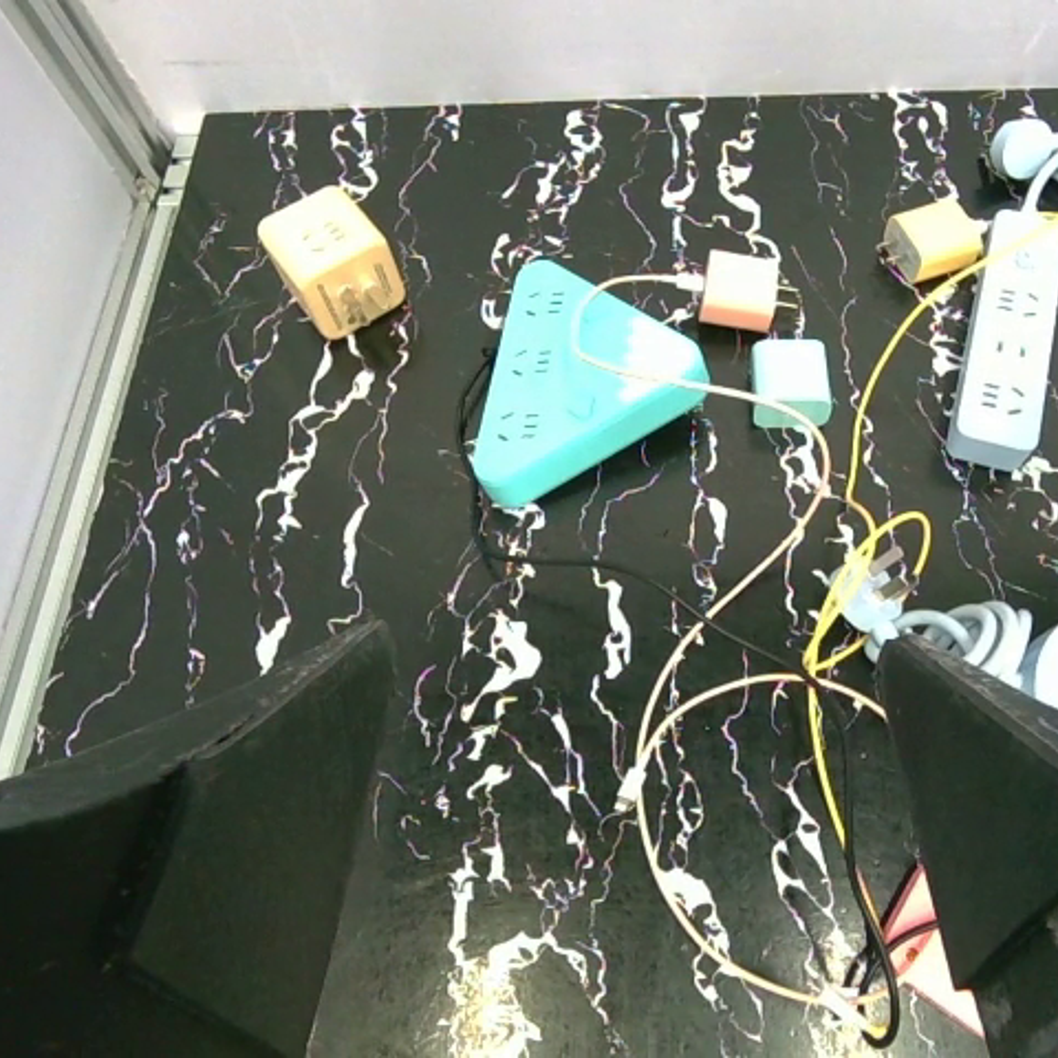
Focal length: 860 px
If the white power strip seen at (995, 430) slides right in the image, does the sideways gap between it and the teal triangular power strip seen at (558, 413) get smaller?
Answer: No.
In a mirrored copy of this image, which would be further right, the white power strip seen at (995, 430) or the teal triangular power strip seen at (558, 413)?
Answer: The teal triangular power strip.
